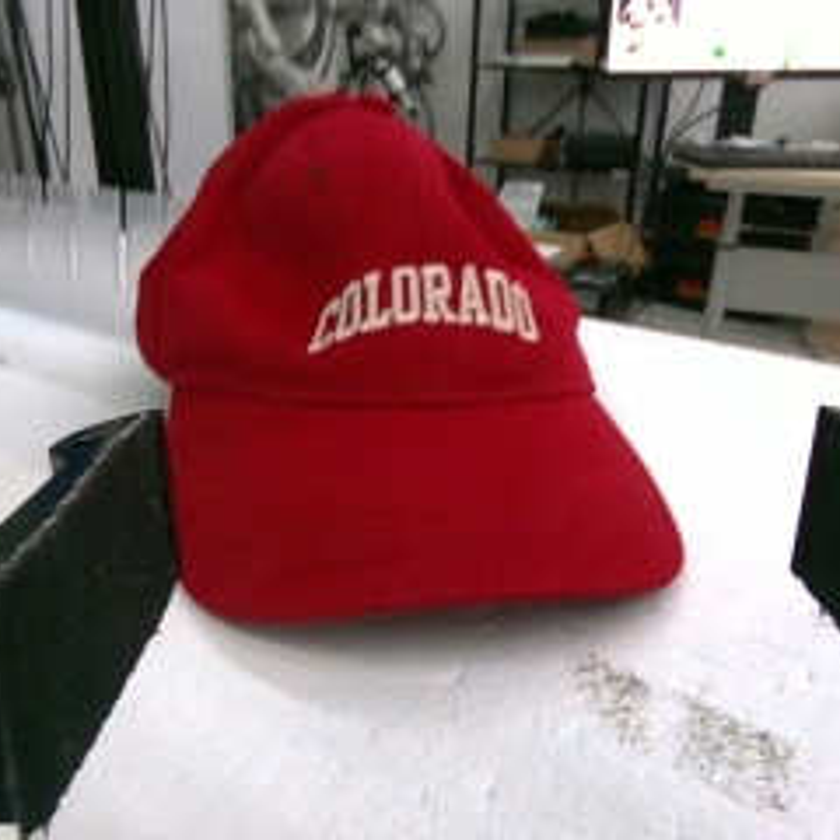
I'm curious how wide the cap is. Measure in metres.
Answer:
0.146 m
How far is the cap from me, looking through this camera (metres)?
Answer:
0.234 m
